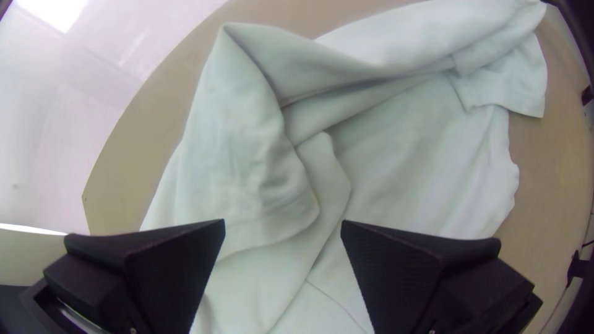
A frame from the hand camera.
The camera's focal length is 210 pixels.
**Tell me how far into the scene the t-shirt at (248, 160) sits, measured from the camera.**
0.135 meters

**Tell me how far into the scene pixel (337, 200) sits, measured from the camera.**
0.165 meters

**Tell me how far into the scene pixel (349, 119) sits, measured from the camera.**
0.177 meters

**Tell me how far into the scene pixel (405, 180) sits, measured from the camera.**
0.156 meters

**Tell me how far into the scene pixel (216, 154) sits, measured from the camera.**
0.140 meters

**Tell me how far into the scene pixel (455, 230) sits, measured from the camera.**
0.132 meters

